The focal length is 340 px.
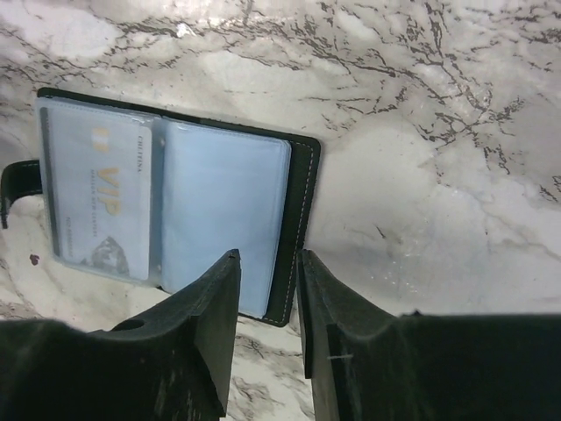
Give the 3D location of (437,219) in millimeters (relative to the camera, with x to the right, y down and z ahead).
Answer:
(70, 3, 155)

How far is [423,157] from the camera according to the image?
0.149m

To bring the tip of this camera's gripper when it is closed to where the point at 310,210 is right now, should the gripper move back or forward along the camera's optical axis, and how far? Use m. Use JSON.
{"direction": "forward", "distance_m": 0.021}

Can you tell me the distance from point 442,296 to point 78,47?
0.223 m

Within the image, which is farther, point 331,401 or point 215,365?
point 215,365

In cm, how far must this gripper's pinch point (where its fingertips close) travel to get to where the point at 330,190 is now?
4.4

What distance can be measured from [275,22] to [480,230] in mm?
128

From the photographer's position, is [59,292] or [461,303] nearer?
[461,303]

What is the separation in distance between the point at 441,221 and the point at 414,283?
0.034m

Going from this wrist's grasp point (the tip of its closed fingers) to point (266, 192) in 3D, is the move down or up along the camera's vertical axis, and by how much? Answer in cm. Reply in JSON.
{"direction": "up", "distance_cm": 2.9}

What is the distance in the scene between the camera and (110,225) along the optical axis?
0.608ft

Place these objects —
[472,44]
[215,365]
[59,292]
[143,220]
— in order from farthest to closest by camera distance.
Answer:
[59,292] > [143,220] > [472,44] > [215,365]

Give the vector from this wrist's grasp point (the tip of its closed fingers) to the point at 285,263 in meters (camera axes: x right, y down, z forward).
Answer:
(0.007, 0.007, 0.028)

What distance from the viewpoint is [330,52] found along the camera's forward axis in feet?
0.478

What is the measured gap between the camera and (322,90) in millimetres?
151

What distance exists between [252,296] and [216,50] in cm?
12.4

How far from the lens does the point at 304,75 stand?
5.96 inches

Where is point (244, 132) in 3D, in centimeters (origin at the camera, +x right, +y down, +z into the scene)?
(-1.9, -3.8, 16.4)

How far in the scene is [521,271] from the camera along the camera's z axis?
0.499ft

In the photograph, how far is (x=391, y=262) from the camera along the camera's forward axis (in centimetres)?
16.7

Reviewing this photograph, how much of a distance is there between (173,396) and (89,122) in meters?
0.150

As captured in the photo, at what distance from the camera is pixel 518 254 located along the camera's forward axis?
15.0 centimetres

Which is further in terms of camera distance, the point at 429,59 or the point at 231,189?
the point at 231,189

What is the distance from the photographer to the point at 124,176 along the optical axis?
174 mm

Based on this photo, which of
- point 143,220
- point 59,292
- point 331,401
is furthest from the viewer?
point 59,292

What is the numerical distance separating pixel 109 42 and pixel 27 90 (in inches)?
2.53

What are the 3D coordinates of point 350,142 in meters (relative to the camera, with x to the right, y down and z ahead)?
(0.030, -0.032, 0.155)
